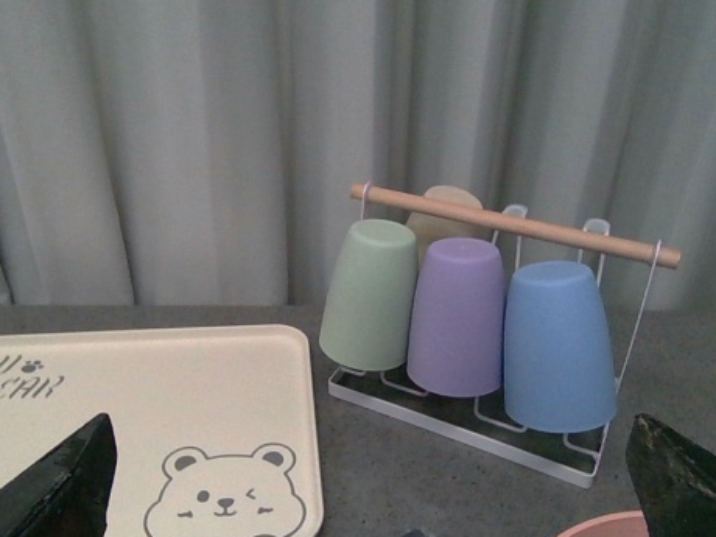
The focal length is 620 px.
> How far apart, point to point, are the spot at <677, 44> and the spot at <178, 529> (cm)?
61.7
> Please tell me the depth of the spot at <677, 44> as seen from the camera. [cm]
61.8
> Is the spot at <5, 45> less than 110 cm away from where the picture was taken? Answer yes or no.
Yes
> Need to know the nearer one: the spot at <319, 449> or the spot at <663, 30>.
spot at <319, 449>
> I want to know how far the spot at <365, 212> is from the spot at <21, 201>. [cm]
35.2
> Need the farther of the spot at <178, 529> and the spot at <365, 212> from the camera.
spot at <365, 212>
> Looking at this photo, what's the depth of the spot at <21, 201> (cm)?
60.1
